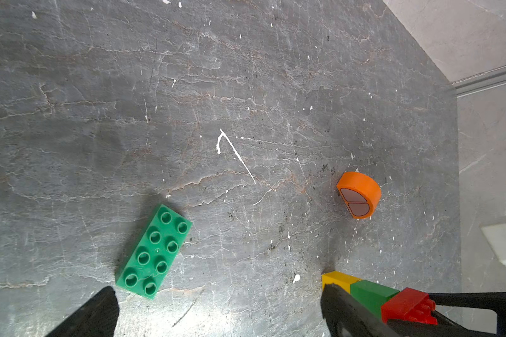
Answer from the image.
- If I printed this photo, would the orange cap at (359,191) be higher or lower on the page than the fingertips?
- higher
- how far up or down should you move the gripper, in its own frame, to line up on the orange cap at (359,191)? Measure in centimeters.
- 5.6 centimeters down
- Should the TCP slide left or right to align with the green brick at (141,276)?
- left
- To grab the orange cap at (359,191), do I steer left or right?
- right
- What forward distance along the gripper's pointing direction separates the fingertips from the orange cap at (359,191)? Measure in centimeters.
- 19.5 centimeters
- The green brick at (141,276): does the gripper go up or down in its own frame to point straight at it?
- down
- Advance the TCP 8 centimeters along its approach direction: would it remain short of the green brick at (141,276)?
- no
